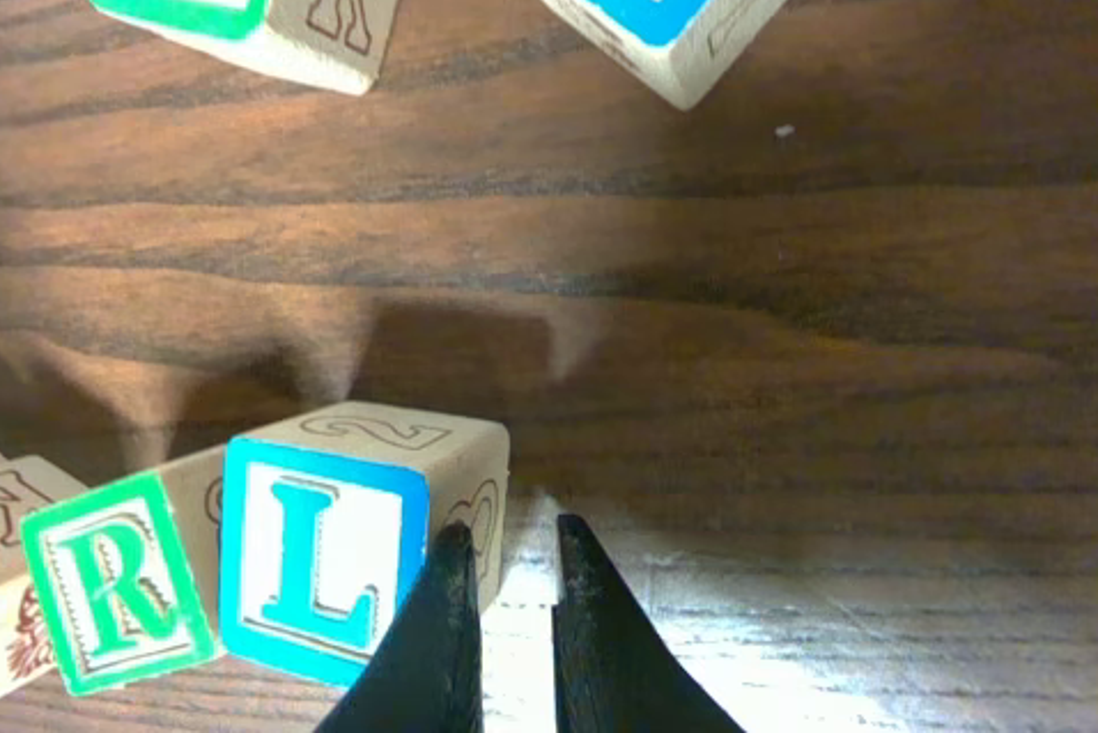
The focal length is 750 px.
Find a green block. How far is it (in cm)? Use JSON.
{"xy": [102, 541], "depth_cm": 10.7}
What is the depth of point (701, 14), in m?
0.077
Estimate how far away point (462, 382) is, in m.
0.119
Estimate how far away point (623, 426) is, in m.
0.111
